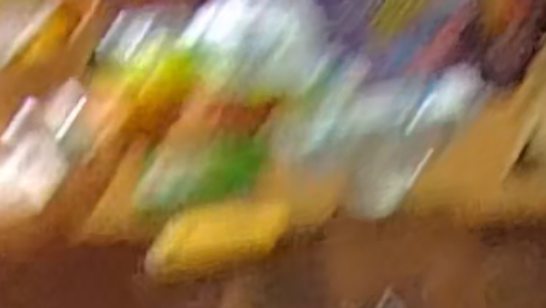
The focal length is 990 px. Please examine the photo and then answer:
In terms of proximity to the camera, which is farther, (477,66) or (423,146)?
(477,66)

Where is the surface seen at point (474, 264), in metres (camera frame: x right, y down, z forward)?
(0.200, 0.111, 0.975)

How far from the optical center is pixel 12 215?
0.874 metres

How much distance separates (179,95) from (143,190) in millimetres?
116

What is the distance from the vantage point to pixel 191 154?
0.949 metres

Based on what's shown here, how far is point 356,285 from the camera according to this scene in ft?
3.514

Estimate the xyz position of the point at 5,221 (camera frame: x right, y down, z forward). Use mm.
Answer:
(-221, 55, 873)

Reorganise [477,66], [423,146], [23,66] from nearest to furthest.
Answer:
[23,66] → [423,146] → [477,66]

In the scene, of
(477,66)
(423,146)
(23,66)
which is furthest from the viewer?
(477,66)

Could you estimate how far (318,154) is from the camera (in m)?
0.916

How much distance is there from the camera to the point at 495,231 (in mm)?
957

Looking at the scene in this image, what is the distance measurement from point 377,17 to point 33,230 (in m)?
0.377

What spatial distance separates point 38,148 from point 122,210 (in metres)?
0.091

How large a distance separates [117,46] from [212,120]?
0.648 feet

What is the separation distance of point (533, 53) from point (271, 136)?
0.313 metres

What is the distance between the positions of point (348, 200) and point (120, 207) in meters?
0.204

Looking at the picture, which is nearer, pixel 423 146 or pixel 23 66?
pixel 23 66

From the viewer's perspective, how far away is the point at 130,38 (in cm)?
112.6

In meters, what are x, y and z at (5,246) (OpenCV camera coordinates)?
(-0.221, 0.076, 0.876)

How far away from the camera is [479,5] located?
0.994 metres

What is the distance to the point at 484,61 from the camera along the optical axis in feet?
3.315

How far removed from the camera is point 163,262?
33.17 inches
